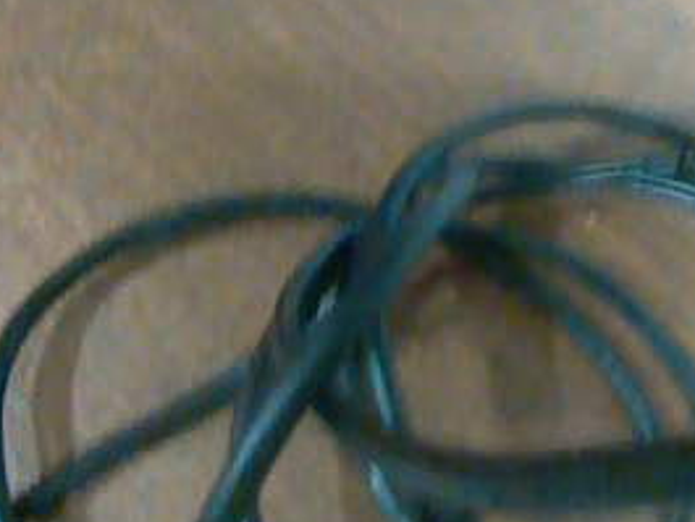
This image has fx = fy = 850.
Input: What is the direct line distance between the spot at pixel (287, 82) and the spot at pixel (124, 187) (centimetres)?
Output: Straight line: 5.6 cm.
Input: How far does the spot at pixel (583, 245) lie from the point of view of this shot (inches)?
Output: It's about 8.8 in away.
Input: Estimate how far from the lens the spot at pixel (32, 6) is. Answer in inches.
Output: About 10.2 in from the camera.
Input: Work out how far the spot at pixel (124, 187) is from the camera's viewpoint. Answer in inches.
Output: Close to 9.1 in.
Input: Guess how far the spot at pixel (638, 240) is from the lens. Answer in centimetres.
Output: About 22.5 cm from the camera.
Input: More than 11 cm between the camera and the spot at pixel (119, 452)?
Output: Yes
